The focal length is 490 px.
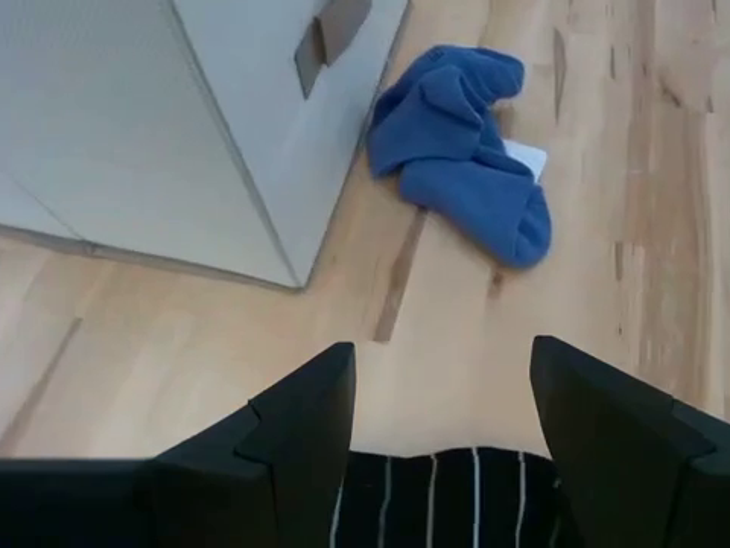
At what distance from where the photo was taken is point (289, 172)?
24.1 centimetres

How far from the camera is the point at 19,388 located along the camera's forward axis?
0.29 metres

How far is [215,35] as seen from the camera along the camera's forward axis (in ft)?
0.52

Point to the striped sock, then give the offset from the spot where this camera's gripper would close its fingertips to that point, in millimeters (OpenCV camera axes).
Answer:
(444,487), offset (19, 80, 119)

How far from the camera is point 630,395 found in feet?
0.24

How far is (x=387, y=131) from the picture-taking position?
12.94 inches

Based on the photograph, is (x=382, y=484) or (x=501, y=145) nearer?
(x=382, y=484)

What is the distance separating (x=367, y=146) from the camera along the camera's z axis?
35.2cm

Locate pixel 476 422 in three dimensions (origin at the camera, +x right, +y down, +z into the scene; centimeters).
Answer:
(6.0, 8.0, 26.0)

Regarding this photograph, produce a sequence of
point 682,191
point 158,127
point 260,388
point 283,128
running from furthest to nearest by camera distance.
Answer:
point 682,191
point 260,388
point 283,128
point 158,127

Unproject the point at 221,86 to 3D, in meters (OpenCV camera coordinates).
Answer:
(-0.047, -0.062, 0.168)

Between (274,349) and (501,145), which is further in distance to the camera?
(501,145)

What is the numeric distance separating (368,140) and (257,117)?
0.16 metres

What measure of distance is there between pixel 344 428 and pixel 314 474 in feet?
0.06

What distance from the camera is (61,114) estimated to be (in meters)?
0.20

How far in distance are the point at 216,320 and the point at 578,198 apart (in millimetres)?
247

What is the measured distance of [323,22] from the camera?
0.808ft

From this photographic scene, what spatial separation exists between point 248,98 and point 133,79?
0.04 metres
